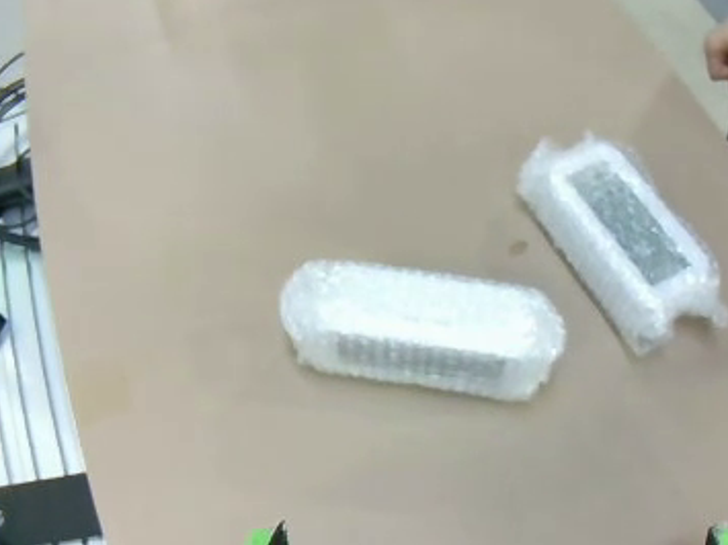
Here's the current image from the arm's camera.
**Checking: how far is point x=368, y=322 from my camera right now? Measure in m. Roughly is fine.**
0.45 m.

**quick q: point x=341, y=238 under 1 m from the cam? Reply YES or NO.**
YES.

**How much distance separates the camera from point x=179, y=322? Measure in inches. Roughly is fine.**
21 in.

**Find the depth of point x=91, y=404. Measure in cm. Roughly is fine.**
51 cm.

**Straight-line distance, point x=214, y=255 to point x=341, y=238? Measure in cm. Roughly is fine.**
10 cm.

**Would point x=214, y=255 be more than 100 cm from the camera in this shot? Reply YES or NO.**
NO.

